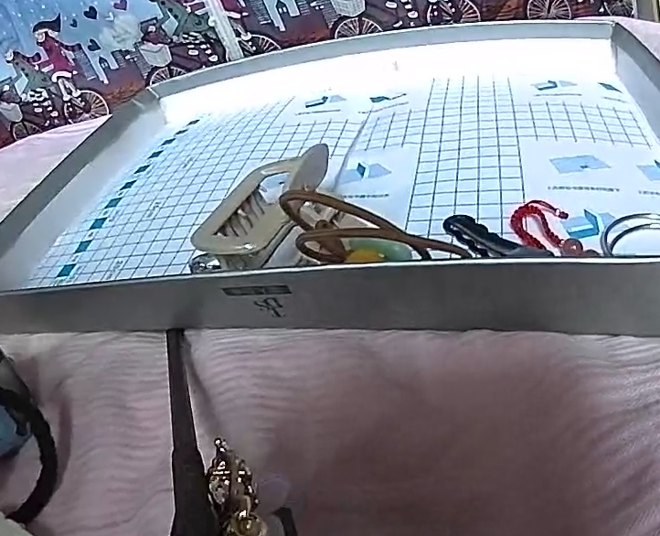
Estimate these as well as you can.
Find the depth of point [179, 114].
Around 42.6 cm
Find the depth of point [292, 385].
Around 16.9 cm
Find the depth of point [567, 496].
Around 11.3 cm
